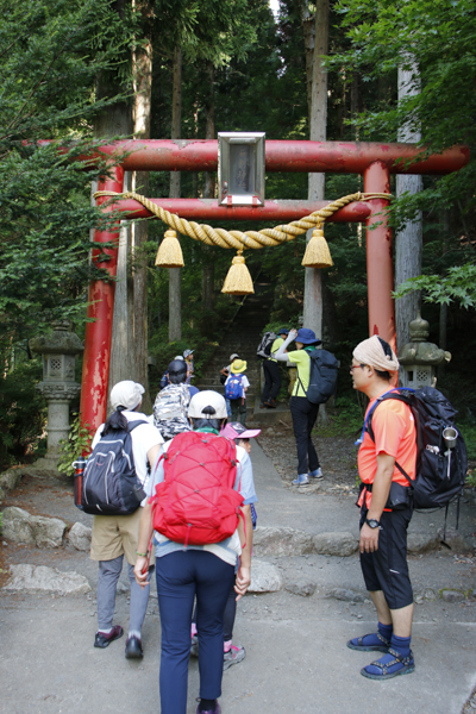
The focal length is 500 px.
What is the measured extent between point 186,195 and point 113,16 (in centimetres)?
1482

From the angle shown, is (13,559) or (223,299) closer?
(13,559)

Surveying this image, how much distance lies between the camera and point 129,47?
23.1ft

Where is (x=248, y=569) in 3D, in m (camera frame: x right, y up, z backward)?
(0.05, -1.05, -2.48)

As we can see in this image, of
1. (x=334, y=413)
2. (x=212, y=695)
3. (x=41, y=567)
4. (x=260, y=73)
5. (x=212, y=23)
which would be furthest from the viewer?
(x=260, y=73)

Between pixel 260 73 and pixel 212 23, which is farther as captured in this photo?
pixel 260 73

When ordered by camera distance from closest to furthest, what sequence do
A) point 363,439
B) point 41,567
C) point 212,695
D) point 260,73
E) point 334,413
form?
point 212,695 → point 363,439 → point 41,567 → point 334,413 → point 260,73

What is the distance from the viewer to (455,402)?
10.6m

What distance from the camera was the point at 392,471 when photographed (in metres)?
2.67

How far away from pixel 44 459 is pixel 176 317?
380 inches

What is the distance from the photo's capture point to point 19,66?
4898 millimetres

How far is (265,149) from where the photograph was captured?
20.4 feet

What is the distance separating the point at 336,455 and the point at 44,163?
20.5ft

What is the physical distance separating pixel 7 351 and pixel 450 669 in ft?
19.8

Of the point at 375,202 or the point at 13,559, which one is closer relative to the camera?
the point at 13,559

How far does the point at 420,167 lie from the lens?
6.14 meters

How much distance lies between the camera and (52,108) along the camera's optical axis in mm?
5270

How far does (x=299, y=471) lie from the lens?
6660 millimetres

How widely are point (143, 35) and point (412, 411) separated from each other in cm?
772

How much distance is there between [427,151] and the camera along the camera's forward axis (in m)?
5.38

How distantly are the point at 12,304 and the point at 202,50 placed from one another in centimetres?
687

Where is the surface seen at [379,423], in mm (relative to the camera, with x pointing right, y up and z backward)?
(763, -357, -2699)

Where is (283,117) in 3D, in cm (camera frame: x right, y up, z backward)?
(149, 782, -1627)
